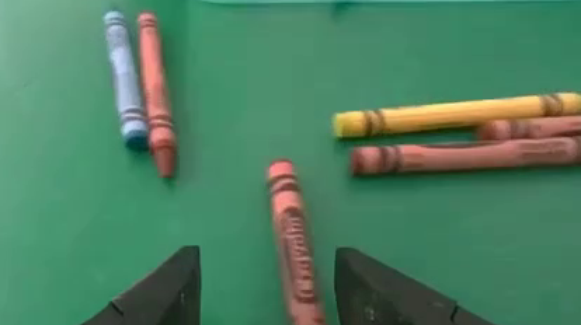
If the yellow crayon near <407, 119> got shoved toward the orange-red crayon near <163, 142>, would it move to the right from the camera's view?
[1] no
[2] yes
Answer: 1
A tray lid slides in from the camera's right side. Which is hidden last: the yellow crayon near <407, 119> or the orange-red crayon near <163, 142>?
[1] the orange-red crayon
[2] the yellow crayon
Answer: 1
